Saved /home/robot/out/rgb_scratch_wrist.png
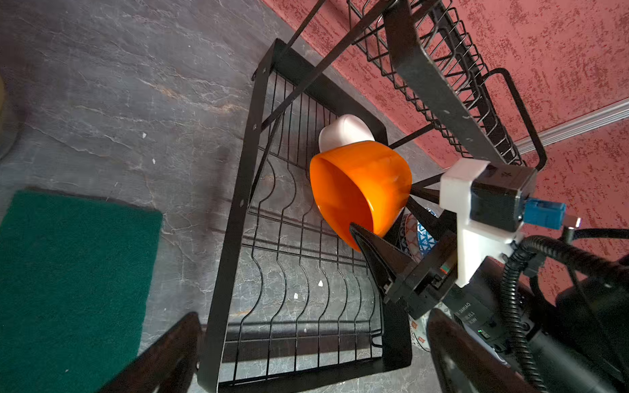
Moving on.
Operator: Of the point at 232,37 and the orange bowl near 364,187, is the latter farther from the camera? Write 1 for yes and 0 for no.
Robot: 0
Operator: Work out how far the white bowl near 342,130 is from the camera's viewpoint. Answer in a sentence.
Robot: The photo places the white bowl near 342,130 at a depth of 36.6 centimetres.
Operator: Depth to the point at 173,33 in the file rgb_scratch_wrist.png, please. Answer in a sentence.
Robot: Along the camera's viewing axis, the point at 173,33 in the file rgb_scratch_wrist.png is 30.5 centimetres out.
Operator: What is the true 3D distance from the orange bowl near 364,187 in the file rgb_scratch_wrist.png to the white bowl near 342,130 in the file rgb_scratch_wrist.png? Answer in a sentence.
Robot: distance from the orange bowl near 364,187 in the file rgb_scratch_wrist.png to the white bowl near 342,130 in the file rgb_scratch_wrist.png is roughly 18.0 centimetres
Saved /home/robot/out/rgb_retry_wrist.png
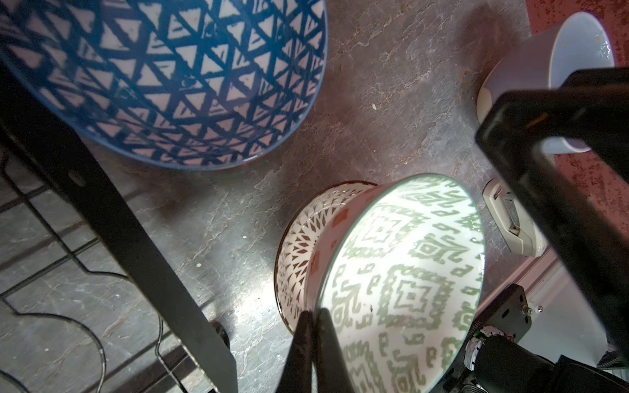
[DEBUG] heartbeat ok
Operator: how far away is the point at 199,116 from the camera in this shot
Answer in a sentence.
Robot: Relative to the camera, the point at 199,116 sits at a depth of 12.6 centimetres.
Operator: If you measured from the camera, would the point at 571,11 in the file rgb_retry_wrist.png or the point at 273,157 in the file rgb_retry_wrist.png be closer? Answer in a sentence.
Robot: The nearer to the camera, of the point at 571,11 in the file rgb_retry_wrist.png and the point at 273,157 in the file rgb_retry_wrist.png, is the point at 273,157 in the file rgb_retry_wrist.png.
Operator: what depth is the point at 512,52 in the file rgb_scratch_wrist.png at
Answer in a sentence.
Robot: The depth at the point at 512,52 in the file rgb_scratch_wrist.png is 51.4 centimetres.
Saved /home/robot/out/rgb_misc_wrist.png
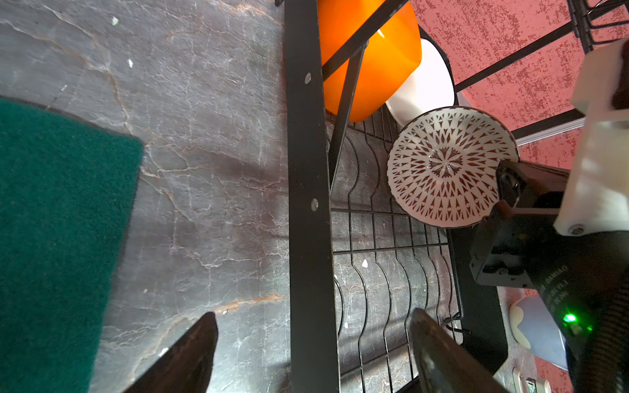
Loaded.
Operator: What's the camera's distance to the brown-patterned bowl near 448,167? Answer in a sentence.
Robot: The photo places the brown-patterned bowl near 448,167 at a depth of 25.2 centimetres.
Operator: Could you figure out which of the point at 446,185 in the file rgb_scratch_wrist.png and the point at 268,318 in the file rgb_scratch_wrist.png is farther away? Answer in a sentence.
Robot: Of the point at 446,185 in the file rgb_scratch_wrist.png and the point at 268,318 in the file rgb_scratch_wrist.png, the one sitting further away is the point at 268,318 in the file rgb_scratch_wrist.png.
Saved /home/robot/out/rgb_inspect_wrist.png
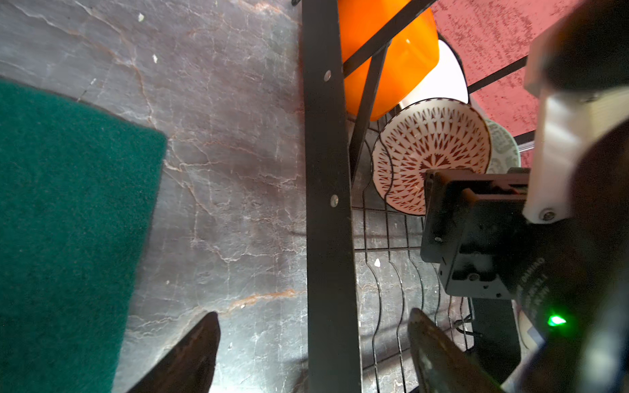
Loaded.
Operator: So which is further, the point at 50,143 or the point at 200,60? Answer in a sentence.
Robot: Measured from the camera, the farther of the point at 50,143 and the point at 200,60 is the point at 200,60.
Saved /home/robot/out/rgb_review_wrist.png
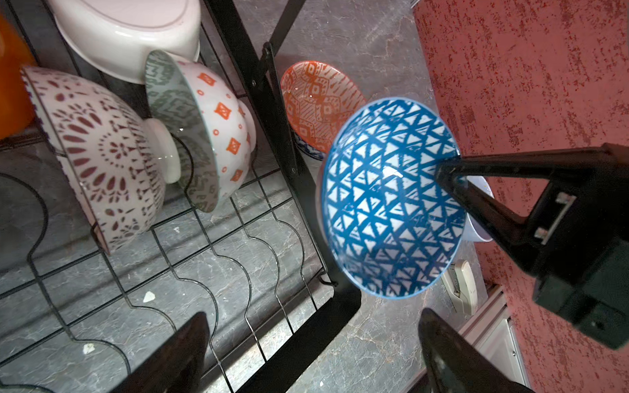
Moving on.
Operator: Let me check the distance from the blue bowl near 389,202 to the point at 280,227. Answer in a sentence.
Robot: The distance of the blue bowl near 389,202 from the point at 280,227 is about 14.4 centimetres.
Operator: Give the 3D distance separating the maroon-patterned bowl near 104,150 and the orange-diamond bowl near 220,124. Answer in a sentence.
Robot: The distance from the maroon-patterned bowl near 104,150 to the orange-diamond bowl near 220,124 is 6.1 centimetres.
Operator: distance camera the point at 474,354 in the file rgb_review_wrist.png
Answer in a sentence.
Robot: The point at 474,354 in the file rgb_review_wrist.png appears at a camera distance of 7.0 centimetres.
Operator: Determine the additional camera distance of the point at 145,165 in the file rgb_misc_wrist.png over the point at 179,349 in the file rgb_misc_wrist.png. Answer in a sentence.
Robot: The depth gap between the point at 179,349 in the file rgb_misc_wrist.png and the farther point at 145,165 in the file rgb_misc_wrist.png is 7.9 centimetres.
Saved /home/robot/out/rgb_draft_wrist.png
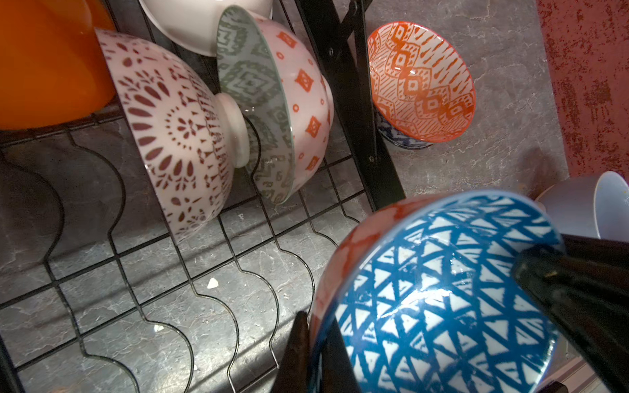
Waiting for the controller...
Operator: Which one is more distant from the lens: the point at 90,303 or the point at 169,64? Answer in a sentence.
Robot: Out of the point at 90,303 and the point at 169,64, the one further from the camera is the point at 90,303.
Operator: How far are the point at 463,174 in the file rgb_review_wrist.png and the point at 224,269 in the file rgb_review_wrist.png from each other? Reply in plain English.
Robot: Straight-line distance, the point at 463,174 in the file rgb_review_wrist.png to the point at 224,269 in the file rgb_review_wrist.png: 23.2 centimetres.
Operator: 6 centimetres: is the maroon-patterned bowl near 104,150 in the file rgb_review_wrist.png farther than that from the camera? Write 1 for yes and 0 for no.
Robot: 1
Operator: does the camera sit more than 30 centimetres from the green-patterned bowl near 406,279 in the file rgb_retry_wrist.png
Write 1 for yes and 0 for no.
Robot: 0
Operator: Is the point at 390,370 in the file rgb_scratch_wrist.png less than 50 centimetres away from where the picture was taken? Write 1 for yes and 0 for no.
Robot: 1
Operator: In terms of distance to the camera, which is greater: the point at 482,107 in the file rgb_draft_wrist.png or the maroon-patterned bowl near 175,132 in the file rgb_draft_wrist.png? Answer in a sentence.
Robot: Depth comparison of the point at 482,107 in the file rgb_draft_wrist.png and the maroon-patterned bowl near 175,132 in the file rgb_draft_wrist.png: the farther is the point at 482,107 in the file rgb_draft_wrist.png.
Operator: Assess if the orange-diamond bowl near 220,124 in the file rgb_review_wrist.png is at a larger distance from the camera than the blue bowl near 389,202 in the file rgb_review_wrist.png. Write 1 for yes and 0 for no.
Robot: 0
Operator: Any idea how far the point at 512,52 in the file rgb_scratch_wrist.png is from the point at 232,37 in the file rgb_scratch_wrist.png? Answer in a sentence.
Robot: The straight-line distance between the point at 512,52 in the file rgb_scratch_wrist.png and the point at 232,37 in the file rgb_scratch_wrist.png is 60.7 centimetres.
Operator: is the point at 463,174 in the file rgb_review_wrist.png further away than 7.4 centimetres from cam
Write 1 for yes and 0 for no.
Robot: 1
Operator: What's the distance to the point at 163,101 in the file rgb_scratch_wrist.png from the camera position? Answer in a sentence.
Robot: Seen from the camera, the point at 163,101 in the file rgb_scratch_wrist.png lies at a depth of 27.3 centimetres.
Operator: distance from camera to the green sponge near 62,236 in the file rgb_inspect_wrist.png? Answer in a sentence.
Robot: In camera coordinates, the green sponge near 62,236 in the file rgb_inspect_wrist.png has a depth of 11.4 centimetres.
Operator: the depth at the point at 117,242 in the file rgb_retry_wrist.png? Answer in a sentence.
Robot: Judging by eye, the point at 117,242 in the file rgb_retry_wrist.png is 10.6 centimetres from the camera.
